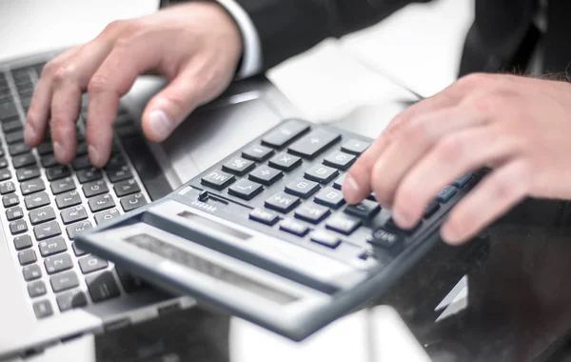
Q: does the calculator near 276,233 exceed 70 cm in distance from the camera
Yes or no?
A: no
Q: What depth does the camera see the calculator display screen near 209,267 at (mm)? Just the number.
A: 511
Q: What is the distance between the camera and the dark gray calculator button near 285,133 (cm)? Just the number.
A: 62.3
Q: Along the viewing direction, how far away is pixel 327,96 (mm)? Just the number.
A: 741
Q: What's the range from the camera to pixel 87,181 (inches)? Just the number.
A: 24.7
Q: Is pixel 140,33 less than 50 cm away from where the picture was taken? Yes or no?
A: no
